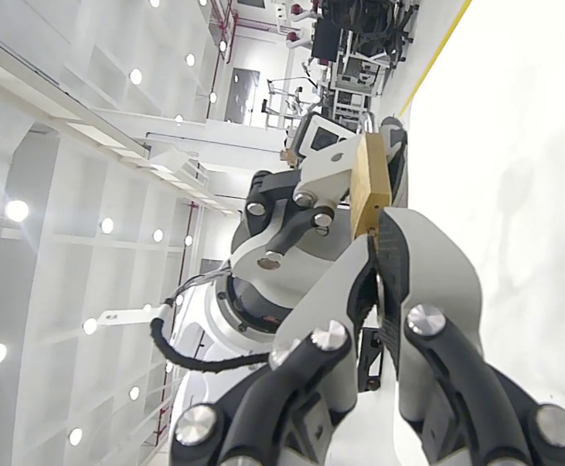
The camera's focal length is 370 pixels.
### Between the brass lock at pixel (369, 184) and the spot at pixel (434, 195), which is at greater depth?
1) the brass lock at pixel (369, 184) 2) the spot at pixel (434, 195)
2) the spot at pixel (434, 195)

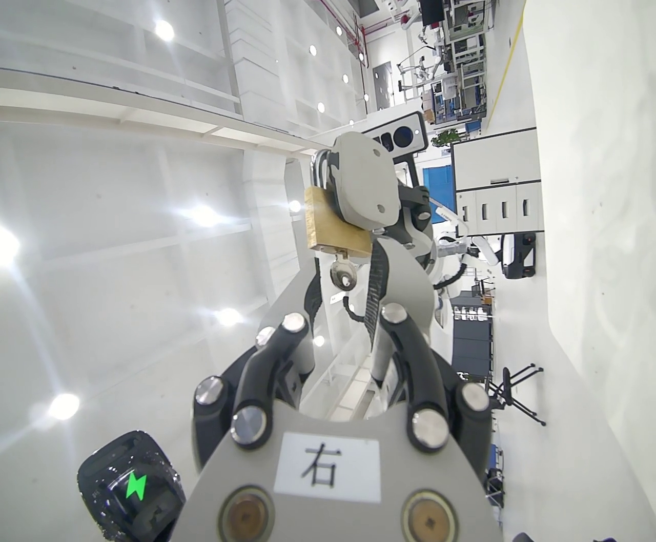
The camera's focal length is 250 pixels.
### Between the spot at pixel (472, 446) and the brass padlock at pixel (331, 226), which is at greater depth?
1) the spot at pixel (472, 446) 2) the brass padlock at pixel (331, 226)
2) the brass padlock at pixel (331, 226)

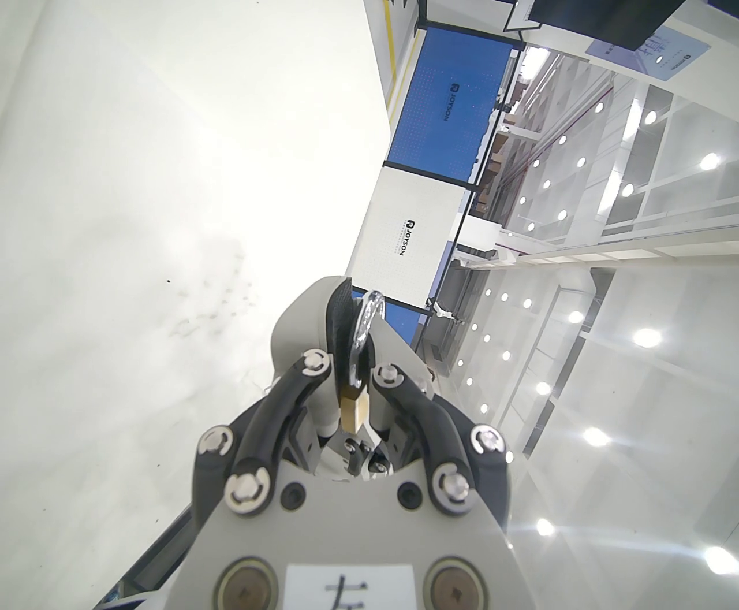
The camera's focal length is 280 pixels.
### Between the spot at pixel (298, 45) and the spot at pixel (579, 367), which is at greater depth?
1) the spot at pixel (298, 45) 2) the spot at pixel (579, 367)
2) the spot at pixel (579, 367)

